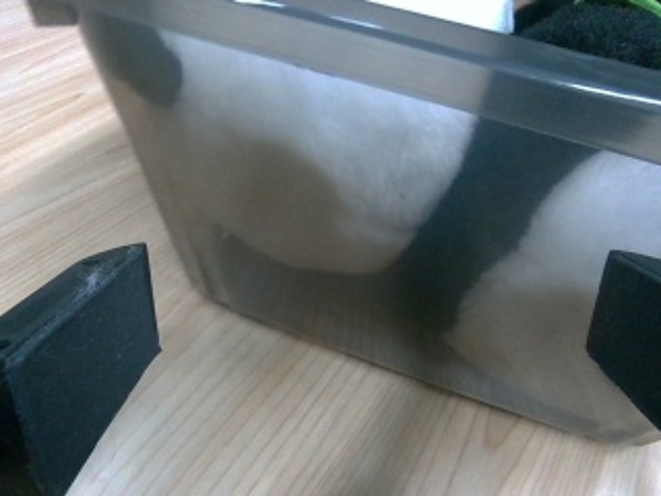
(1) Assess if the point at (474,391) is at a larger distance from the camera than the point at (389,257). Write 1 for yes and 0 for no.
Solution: 1
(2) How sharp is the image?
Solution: Somewhat blurry and soft.
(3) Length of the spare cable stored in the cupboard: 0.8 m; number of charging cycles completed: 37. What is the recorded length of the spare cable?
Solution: The recorded length of the spare cable is 0.8 m.
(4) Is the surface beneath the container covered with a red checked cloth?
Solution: No, it is bare, light wood grain.
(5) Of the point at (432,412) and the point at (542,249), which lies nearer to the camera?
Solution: point at (542,249)
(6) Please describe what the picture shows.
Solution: A translucent plastic container holding soft-looking white and black items stands on a wood-grain surface, with two black gripper fingers in the foreground.
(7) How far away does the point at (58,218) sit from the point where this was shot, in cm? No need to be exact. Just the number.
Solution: 21
